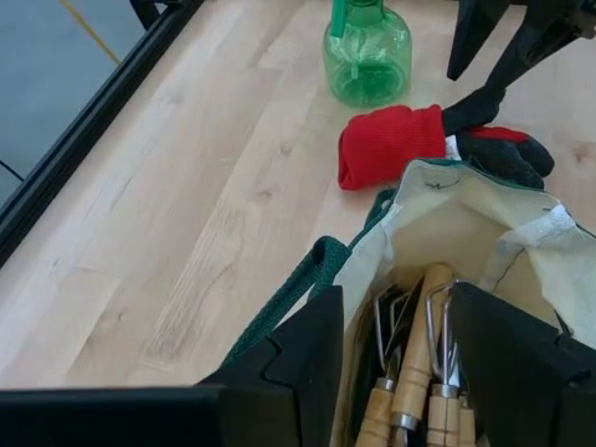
Question: Which of the pale wooden handle at pixel column 443, row 405 or the green spray bottle at pixel column 366, row 36 could the wrist camera touch with a shorter straight move?
Answer: the pale wooden handle

Question: With equal real widths, which would appear wider in the image: the green spray bottle at pixel column 366, row 36 or the wooden tool handle at pixel column 416, row 366?
Answer: the wooden tool handle

